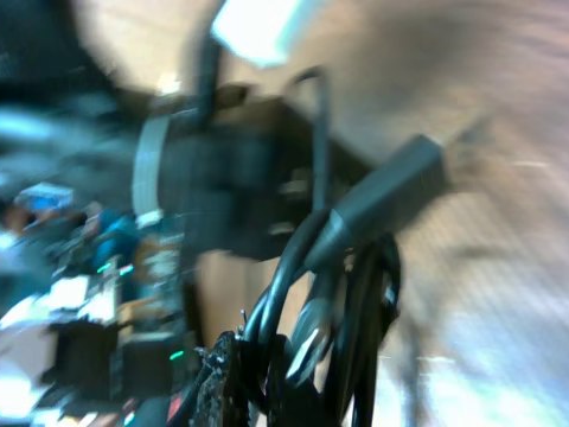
Where along the depth axis is the spot at pixel 56,349, counting from the camera, in meters? -> It's roughly 0.340 metres from the lens.
nearer the camera? the spot at pixel 518,342 or the spot at pixel 115,259 -> Going with the spot at pixel 518,342.
the camera and the spot at pixel 94,407 more than 0.21 metres apart? -> yep
The spot at pixel 27,89 closer than 0.34 metres to the lens? -> yep
